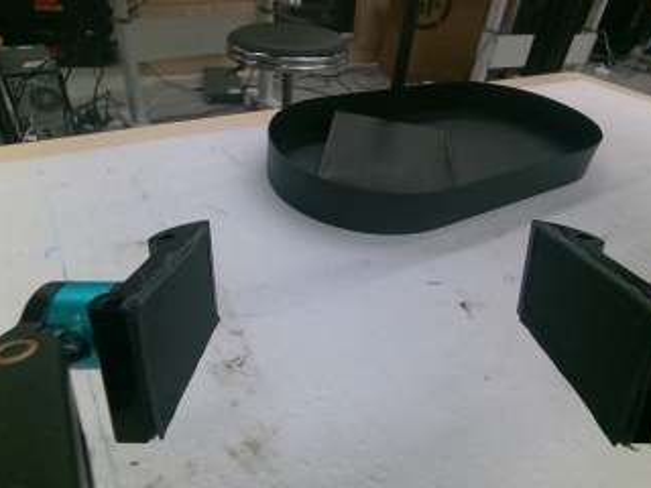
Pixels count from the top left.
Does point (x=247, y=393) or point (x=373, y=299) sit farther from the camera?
point (x=373, y=299)
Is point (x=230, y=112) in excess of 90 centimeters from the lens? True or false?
true
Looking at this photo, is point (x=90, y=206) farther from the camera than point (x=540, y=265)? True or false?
true
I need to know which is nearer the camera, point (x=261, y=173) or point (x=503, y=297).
point (x=503, y=297)
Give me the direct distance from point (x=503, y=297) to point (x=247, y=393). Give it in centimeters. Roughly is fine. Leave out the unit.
14
